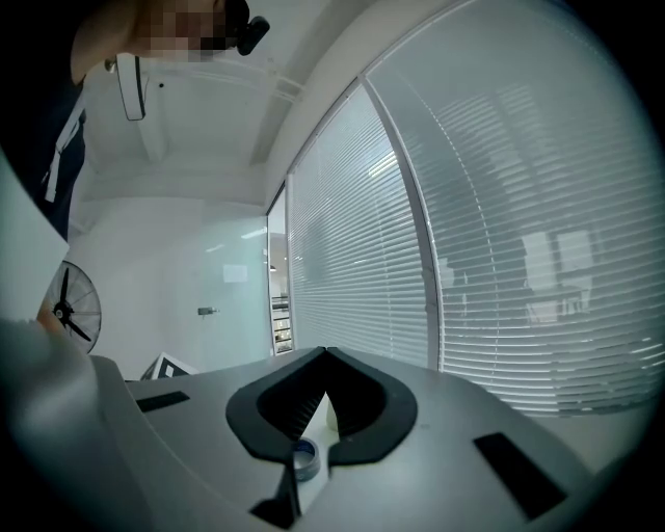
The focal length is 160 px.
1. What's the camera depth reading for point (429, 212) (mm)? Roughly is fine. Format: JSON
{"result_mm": 410}
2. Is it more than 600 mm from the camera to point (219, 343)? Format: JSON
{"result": true}
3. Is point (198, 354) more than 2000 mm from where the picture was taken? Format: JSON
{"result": false}
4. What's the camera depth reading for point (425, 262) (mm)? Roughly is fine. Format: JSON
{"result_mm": 426}
